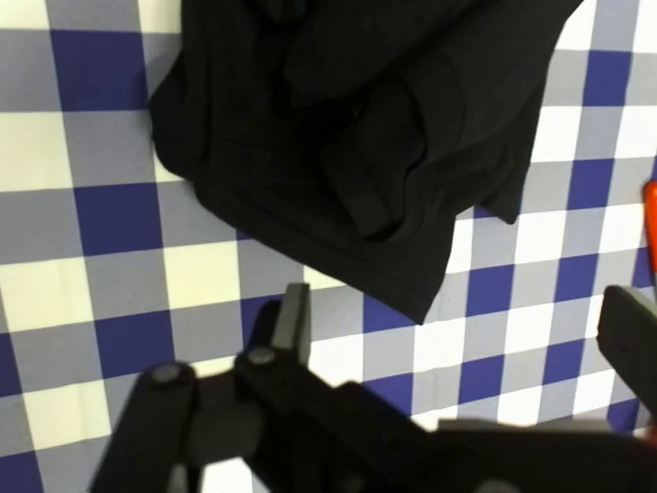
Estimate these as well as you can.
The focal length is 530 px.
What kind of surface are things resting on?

A blue and white checked cloth

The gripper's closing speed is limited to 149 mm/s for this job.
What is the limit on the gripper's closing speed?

149 mm/s

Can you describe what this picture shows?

A crumpled piece of black fabric lies on a blue and white checked cloth, with a dark gripper in the foreground and part of a red object at the right edge.

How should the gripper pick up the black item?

Pinch a fold and lift gently

Find the distance between the checked tablecloth near (44,293) and the camera. (Unit: inches) Digits only.

12.0

